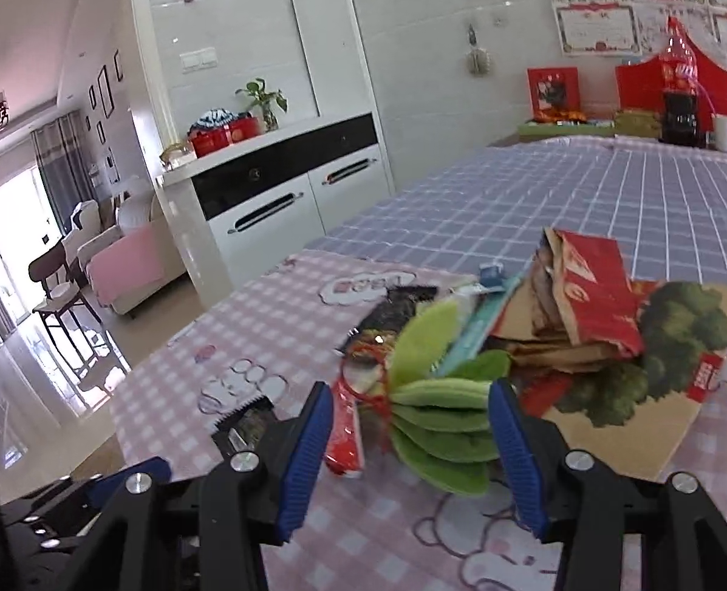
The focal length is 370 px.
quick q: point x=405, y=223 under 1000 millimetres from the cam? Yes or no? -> yes
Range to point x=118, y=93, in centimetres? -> 269.0 centimetres
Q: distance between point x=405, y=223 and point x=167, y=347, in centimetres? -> 33.5 centimetres
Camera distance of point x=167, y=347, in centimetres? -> 36.1 centimetres
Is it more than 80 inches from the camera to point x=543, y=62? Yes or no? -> no
